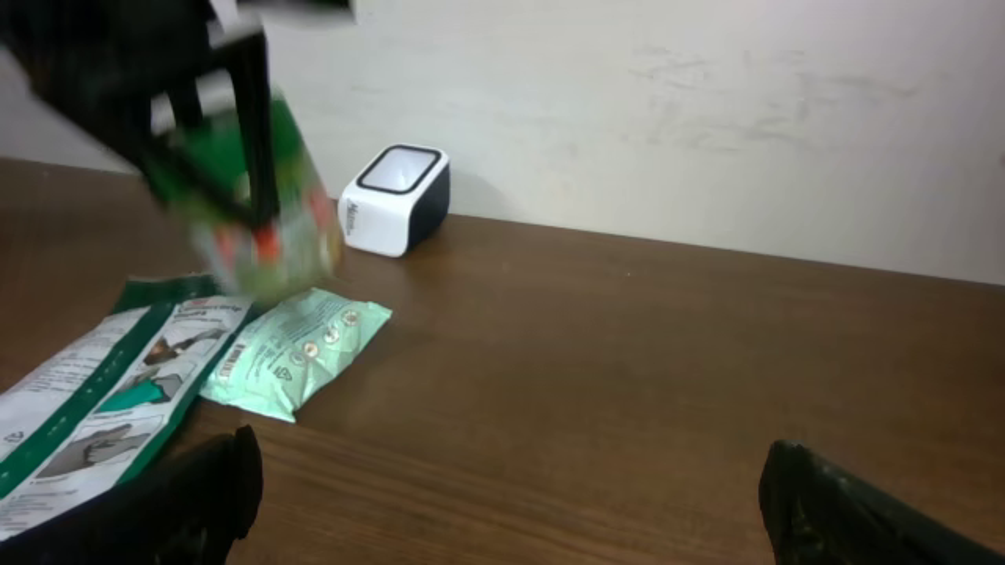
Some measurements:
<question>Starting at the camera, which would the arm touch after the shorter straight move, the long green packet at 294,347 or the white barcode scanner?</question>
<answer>the long green packet</answer>
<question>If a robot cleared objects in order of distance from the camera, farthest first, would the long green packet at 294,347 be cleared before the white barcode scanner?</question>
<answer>no</answer>
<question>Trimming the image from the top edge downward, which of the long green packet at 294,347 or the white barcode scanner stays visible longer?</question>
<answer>the long green packet</answer>
